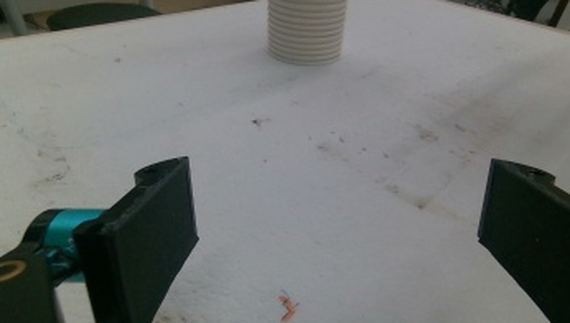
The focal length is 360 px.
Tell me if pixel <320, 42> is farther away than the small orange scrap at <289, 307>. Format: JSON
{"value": true}
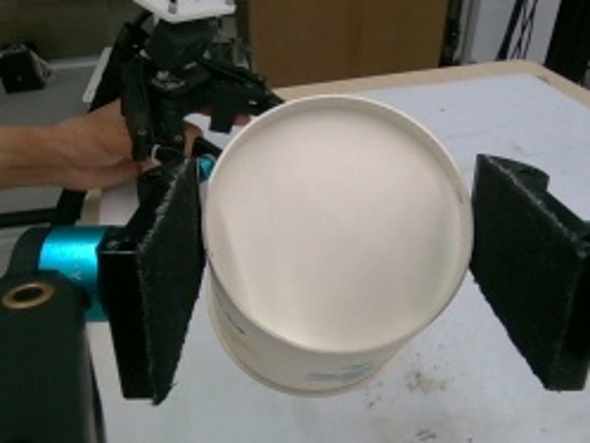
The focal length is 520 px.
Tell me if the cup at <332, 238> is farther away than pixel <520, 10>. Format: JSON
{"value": false}
